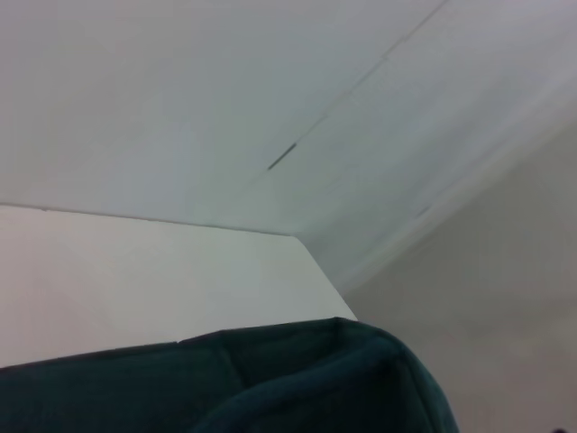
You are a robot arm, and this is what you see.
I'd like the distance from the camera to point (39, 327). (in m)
I'd say 0.367 m.
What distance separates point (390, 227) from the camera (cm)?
Approximately 126.7 cm.
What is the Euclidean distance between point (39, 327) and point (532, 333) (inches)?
roughly 58.4 in
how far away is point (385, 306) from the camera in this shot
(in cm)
Its depth is about 170.8 cm.
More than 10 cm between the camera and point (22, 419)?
Yes
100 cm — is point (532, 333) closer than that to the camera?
No
